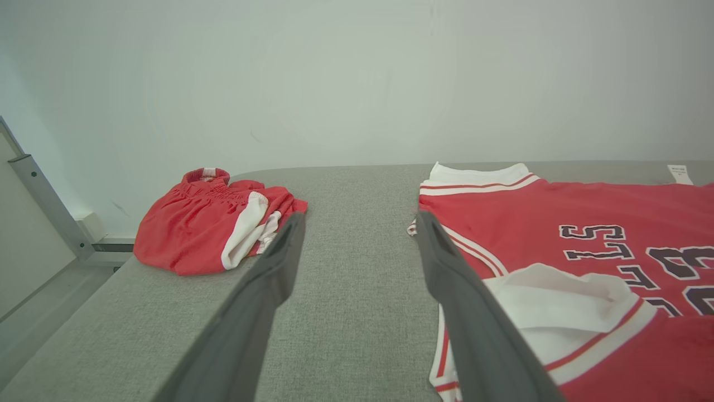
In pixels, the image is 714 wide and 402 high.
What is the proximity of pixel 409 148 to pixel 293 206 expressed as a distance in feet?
1.242

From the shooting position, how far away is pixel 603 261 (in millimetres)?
244

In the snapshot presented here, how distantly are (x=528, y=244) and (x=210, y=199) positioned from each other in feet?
1.203

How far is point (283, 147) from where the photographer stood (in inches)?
25.57

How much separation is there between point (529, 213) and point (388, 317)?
206 millimetres

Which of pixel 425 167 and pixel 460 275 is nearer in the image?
pixel 460 275

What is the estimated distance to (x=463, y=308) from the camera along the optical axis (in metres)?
0.073

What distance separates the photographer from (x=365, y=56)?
0.546m

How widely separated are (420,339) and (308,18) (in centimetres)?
59.0

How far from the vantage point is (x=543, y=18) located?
0.496 m

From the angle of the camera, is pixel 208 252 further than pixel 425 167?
No

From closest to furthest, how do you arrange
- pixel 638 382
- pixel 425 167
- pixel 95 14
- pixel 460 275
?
pixel 460 275, pixel 638 382, pixel 425 167, pixel 95 14

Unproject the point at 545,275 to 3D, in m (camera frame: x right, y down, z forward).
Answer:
(0.147, 0.048, 0.207)

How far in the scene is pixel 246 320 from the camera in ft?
0.217

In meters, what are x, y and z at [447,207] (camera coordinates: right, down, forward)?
(0.106, -0.007, 0.317)

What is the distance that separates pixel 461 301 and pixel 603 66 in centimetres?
73.5

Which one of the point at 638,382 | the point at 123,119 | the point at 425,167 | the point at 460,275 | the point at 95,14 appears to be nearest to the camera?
the point at 460,275

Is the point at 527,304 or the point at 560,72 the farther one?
the point at 560,72

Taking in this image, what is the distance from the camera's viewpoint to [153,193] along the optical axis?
73.2cm

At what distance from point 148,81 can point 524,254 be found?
2.589 ft

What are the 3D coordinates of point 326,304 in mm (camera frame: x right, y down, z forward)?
(-27, 79, 233)

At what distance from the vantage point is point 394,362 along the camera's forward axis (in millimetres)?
193

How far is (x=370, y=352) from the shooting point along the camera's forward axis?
0.200m
